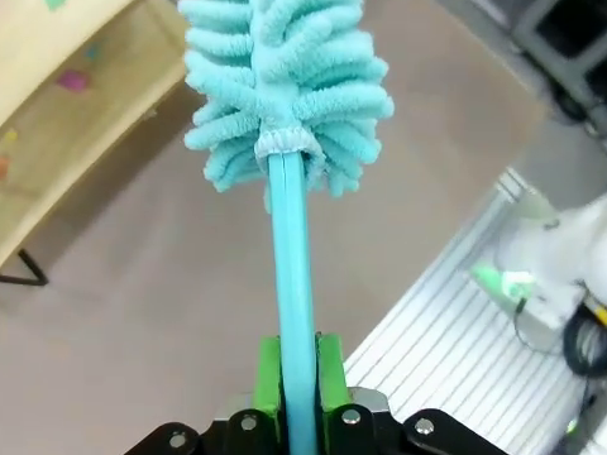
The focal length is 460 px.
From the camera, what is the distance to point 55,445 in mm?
574

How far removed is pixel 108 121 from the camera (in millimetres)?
499

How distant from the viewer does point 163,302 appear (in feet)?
2.066

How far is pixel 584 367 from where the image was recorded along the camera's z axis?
830 millimetres

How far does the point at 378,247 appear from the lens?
2.220ft

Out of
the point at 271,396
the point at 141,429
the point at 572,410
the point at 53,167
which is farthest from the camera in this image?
the point at 572,410

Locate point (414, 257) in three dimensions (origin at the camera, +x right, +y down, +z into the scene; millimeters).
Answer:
(167, 44, 680)

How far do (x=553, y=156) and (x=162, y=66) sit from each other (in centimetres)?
180.2

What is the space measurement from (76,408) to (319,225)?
458 millimetres

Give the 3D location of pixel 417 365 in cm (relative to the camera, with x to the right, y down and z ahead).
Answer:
(21.2, 25.2, 80.2)

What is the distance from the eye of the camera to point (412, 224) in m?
0.689

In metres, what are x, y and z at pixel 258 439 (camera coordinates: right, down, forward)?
(-0.010, 0.049, 0.099)

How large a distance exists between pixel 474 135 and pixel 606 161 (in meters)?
1.597

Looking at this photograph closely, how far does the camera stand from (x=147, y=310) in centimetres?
62.5

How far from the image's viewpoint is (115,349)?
24.04 inches

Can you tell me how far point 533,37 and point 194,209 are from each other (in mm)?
1770

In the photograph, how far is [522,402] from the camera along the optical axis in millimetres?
813

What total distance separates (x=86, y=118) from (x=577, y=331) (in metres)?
0.966

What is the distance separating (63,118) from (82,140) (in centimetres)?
4.3

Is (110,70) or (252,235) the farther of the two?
(252,235)

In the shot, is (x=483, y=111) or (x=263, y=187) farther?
(x=483, y=111)

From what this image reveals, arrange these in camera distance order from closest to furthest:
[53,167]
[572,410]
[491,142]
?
1. [53,167]
2. [491,142]
3. [572,410]

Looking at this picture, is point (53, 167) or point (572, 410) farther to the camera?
point (572, 410)
